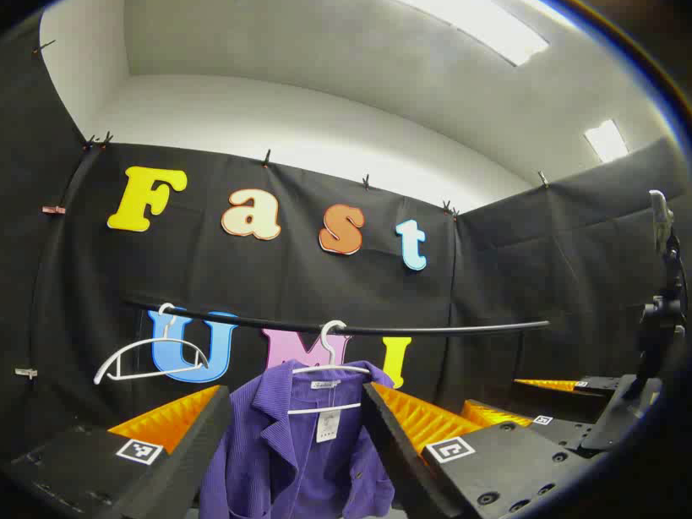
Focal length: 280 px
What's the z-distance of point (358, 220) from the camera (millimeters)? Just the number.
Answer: 1186
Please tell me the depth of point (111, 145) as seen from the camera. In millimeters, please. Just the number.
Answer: 802
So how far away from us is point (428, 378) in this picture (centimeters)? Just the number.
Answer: 108.6
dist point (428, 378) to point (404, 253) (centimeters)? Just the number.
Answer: 65.5
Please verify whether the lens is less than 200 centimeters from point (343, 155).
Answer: Yes.
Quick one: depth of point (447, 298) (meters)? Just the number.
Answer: 1.185
